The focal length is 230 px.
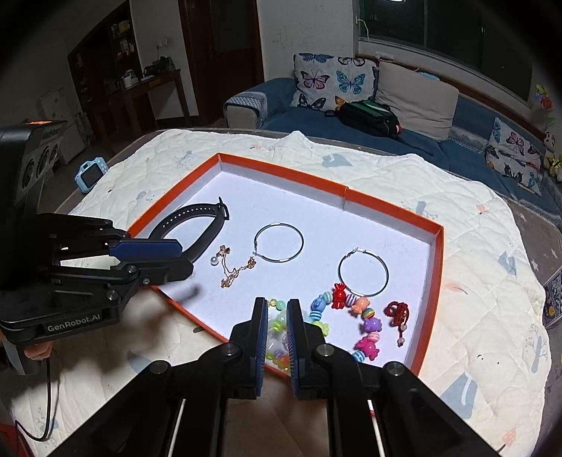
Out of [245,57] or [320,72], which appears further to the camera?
[245,57]

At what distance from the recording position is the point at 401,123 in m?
1.310

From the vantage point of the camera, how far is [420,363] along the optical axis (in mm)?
116

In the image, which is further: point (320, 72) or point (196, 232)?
point (320, 72)

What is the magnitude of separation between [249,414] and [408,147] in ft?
4.536

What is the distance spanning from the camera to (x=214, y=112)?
92.23 inches

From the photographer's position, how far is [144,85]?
1612 millimetres

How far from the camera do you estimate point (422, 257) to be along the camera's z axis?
0.206 meters

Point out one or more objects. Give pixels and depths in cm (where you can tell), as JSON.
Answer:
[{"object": "orange-rimmed white tray", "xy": [433, 270], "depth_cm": 18.2}, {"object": "pale translucent bead string", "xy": [276, 337]}, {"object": "black wristband", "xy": [196, 225], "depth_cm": 25.0}, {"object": "pearl", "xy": [214, 260], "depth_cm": 21.3}, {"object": "colourful bead bracelet", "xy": [367, 324]}]

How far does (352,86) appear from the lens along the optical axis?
52.75 inches

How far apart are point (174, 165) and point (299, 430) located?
1.320 feet

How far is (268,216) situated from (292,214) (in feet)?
0.087

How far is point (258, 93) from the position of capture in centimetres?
122.2

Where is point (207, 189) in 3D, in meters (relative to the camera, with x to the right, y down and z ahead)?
(-0.098, -0.053, 0.295)

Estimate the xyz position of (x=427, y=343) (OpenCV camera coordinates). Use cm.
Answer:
(10.7, 8.0, 12.5)

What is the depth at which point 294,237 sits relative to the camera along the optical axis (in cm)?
23.2

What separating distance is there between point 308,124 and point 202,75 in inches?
61.91

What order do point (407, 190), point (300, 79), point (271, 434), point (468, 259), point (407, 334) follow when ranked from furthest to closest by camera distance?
point (300, 79), point (407, 190), point (468, 259), point (407, 334), point (271, 434)
